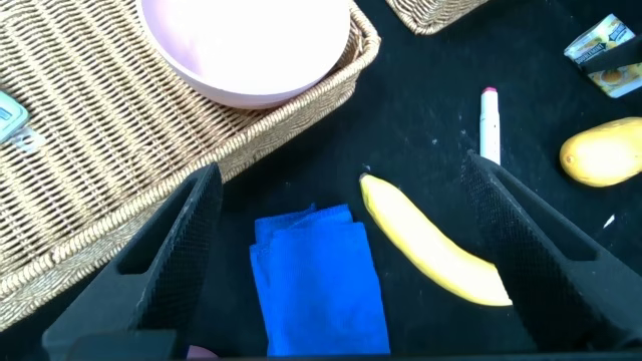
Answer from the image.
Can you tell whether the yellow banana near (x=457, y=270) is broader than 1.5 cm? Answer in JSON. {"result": true}
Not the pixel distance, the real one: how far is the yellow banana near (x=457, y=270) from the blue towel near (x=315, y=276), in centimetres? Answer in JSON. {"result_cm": 12.1}
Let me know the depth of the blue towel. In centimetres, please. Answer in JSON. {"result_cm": 23.2}
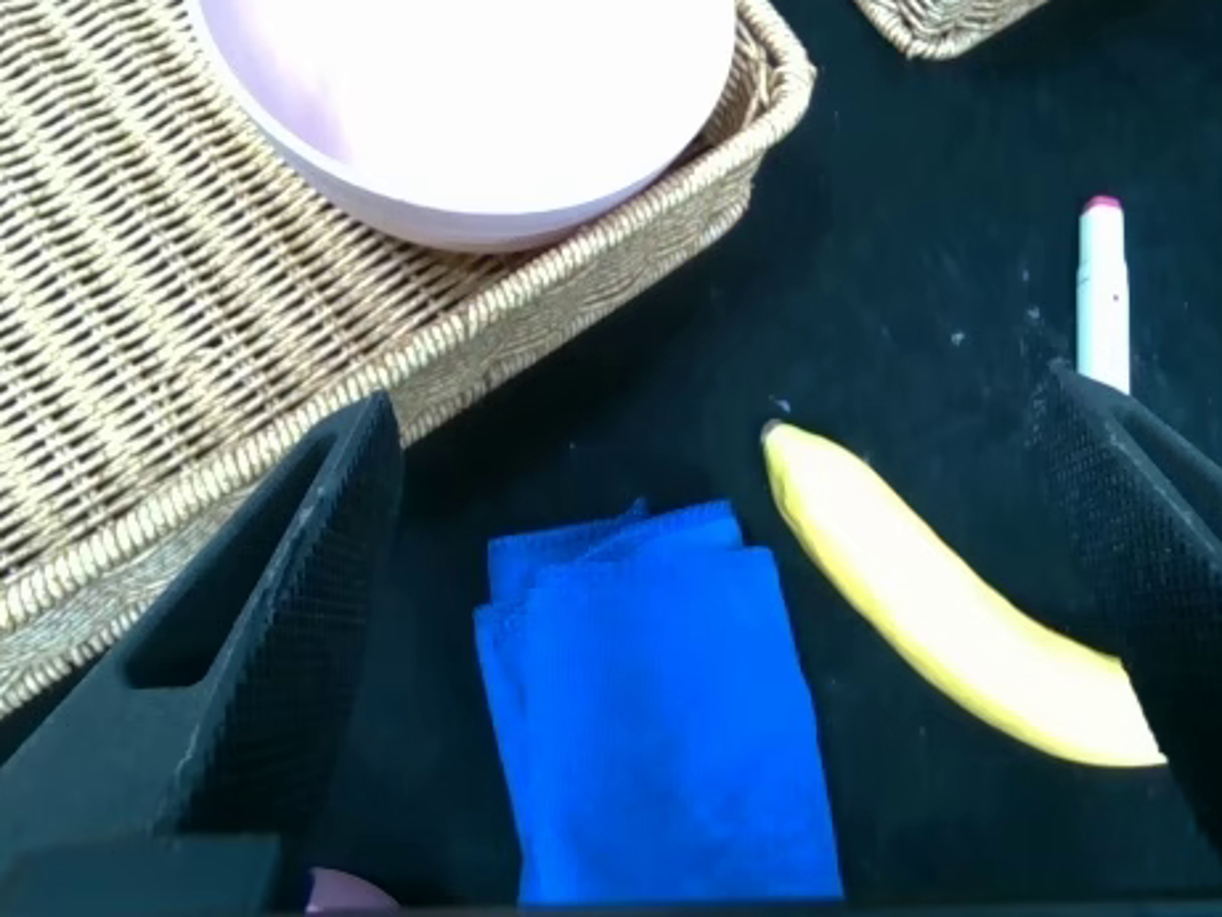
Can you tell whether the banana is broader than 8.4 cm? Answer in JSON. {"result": false}
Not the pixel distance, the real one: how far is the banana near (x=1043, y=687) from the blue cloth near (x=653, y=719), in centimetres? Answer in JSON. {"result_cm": 12.6}
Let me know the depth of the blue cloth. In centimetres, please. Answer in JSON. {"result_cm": 23.4}
